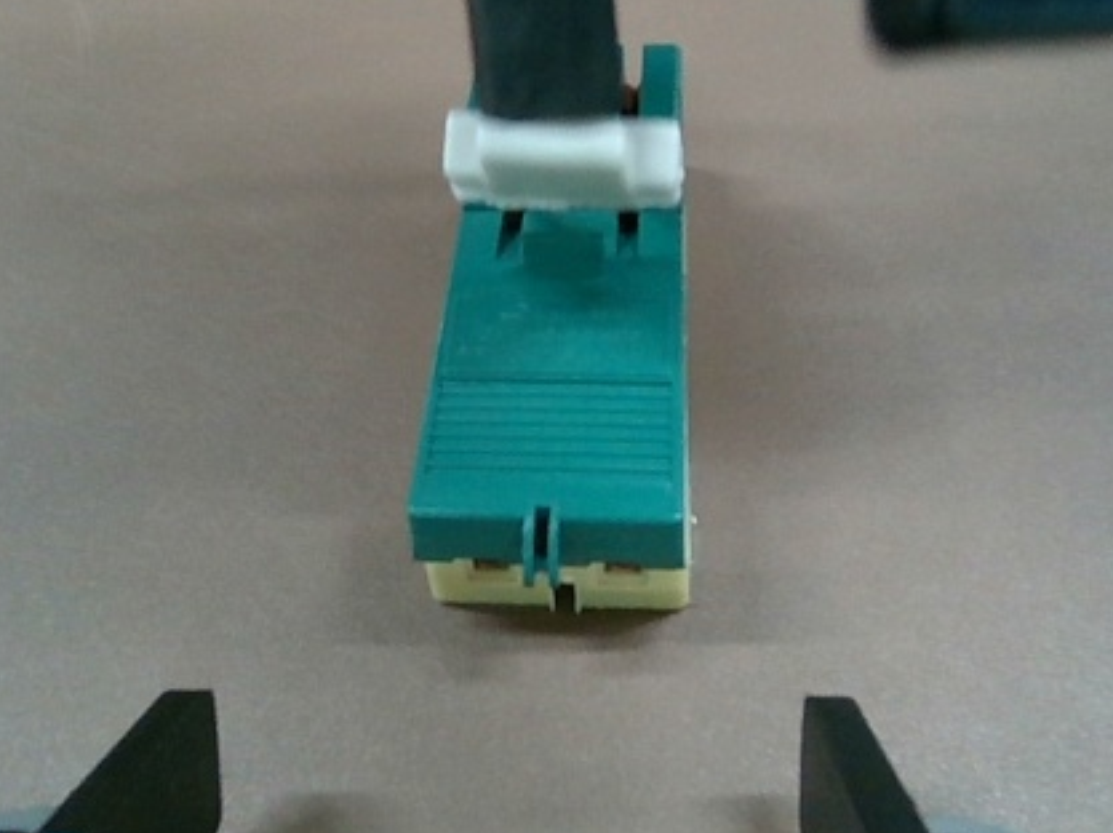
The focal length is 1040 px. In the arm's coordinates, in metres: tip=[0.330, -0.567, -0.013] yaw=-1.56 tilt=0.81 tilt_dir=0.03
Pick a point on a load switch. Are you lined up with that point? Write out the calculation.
Load switch: at (556, 415)
Where the gripper would land if lowered vertically: (509, 757)
Gap right in the image ≈ 0.009 m
Gap up in the image ≈ 0.040 m
Image right, in the arm's axes = (cos(yaw), sin(yaw)) = (cos(-1.56), sin(-1.56)) = (0.011, -1.000)
Image up, in the arm's axes = (-sin(yaw), cos(yaw)) = (1.000, 0.011)
Move = gap right × image right + gap up × image up = 0.009 × (0.011, -1.000) + 0.040 × (1.000, 0.011) = (0.040, -0.009) m
Goal = tip + move = (0.330, -0.567) + (0.040, -0.009) = (0.370, -0.576) m
Distance to move = √(0.040² + (-0.009)²) = 0.041 m
Lined up (within 0.02 m)? 0.041 ≥ 0.02, so no
